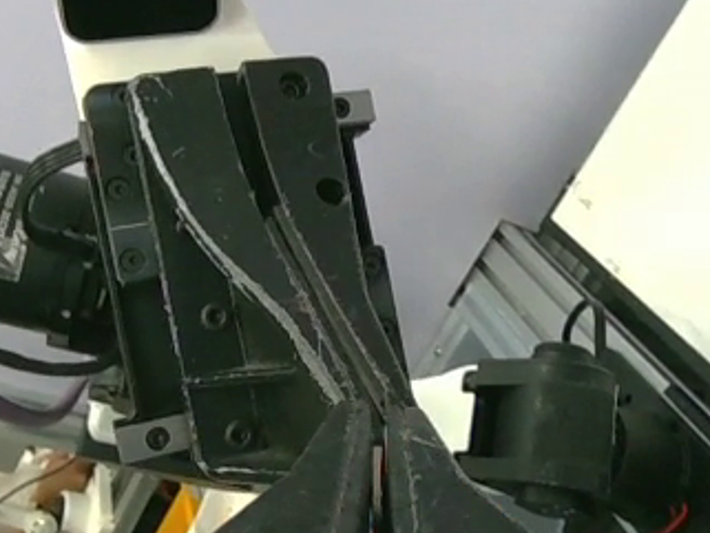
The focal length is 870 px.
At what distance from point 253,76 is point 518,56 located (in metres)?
0.514

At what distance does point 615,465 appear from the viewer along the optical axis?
470 millimetres

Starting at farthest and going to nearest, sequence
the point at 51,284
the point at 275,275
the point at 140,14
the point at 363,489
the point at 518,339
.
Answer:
the point at 518,339 > the point at 51,284 > the point at 140,14 > the point at 275,275 > the point at 363,489

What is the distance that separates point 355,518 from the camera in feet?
0.309

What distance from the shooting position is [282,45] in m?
0.641

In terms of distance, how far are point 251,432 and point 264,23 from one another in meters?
0.470

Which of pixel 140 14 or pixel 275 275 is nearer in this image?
pixel 275 275

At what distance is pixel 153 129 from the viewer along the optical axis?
0.690 ft

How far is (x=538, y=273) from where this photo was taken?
0.698m

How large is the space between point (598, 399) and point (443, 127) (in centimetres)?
32.0

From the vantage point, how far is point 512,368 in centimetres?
46.3

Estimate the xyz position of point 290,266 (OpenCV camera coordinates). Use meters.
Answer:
(-0.014, 0.000, 0.191)

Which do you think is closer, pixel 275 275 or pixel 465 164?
pixel 275 275

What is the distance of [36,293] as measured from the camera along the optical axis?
0.294 m

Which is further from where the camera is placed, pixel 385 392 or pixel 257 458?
pixel 257 458

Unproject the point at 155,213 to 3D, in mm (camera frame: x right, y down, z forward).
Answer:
(-49, -13, 219)

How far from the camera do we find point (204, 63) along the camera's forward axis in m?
0.245

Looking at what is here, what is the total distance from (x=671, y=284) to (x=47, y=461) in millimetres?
1074

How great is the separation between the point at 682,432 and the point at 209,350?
387 mm

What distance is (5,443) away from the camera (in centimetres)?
86.5

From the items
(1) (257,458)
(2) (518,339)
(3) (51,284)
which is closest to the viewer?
(1) (257,458)

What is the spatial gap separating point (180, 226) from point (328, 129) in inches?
1.74

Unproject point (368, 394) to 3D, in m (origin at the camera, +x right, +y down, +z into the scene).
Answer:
(0.003, 0.024, 0.162)
